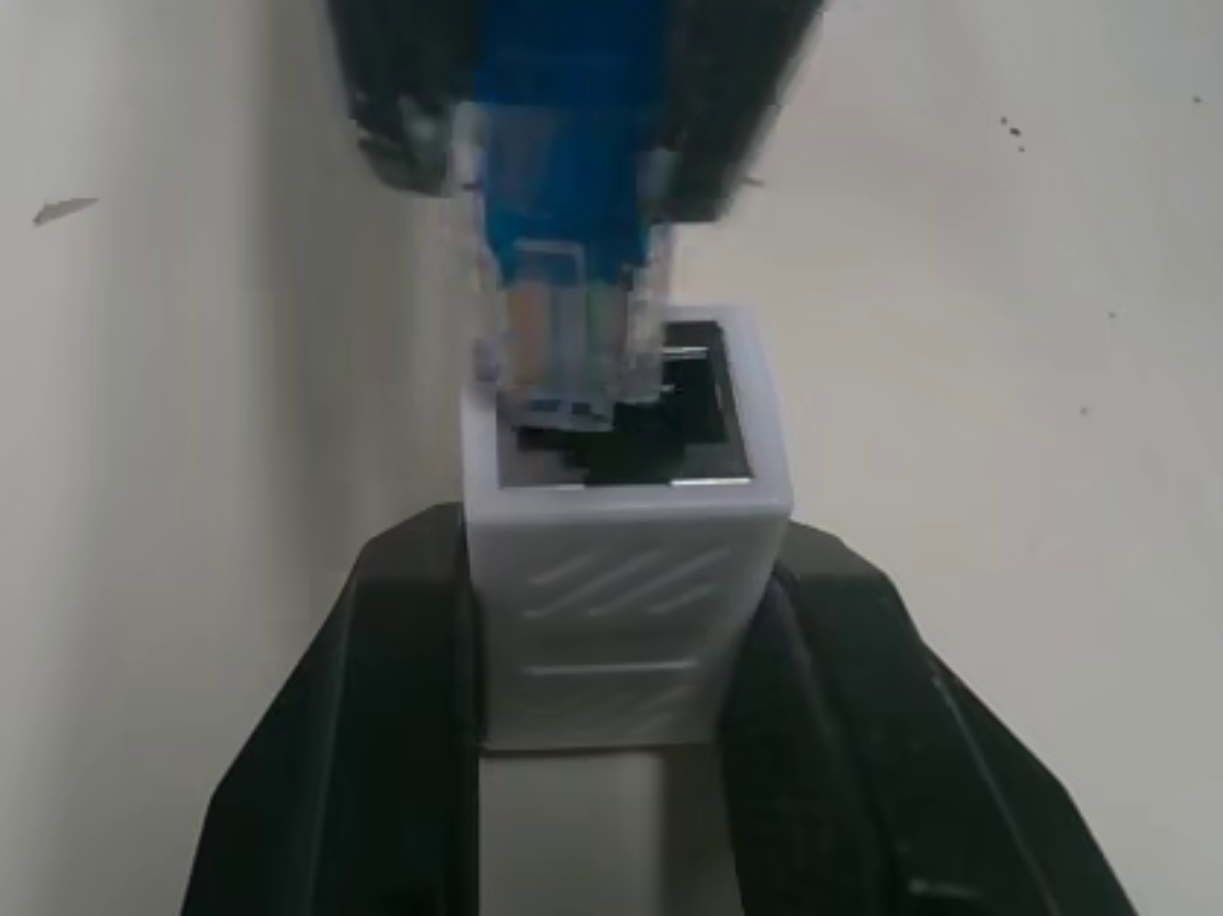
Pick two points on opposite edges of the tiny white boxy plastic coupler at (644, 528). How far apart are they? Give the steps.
True size: about 2.0 cm
Edges: (469, 541), (789, 518)
Apparent size = sqrt((789 - 469)^2 + (541 - 518)^2) = 321 px
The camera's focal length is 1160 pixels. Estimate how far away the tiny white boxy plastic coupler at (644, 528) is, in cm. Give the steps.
Distance from the camera = focal length * true size / apparent size = 1160 * 2.0 / 321 = 7.2 cm
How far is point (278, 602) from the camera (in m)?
0.104
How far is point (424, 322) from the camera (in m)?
0.120
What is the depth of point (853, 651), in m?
0.072
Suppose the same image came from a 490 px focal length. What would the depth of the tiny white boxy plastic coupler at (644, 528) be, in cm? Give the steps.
Distance from the camera = focal length * true size / apparent size = 490 * 2.0 / 321 = 3.1 cm
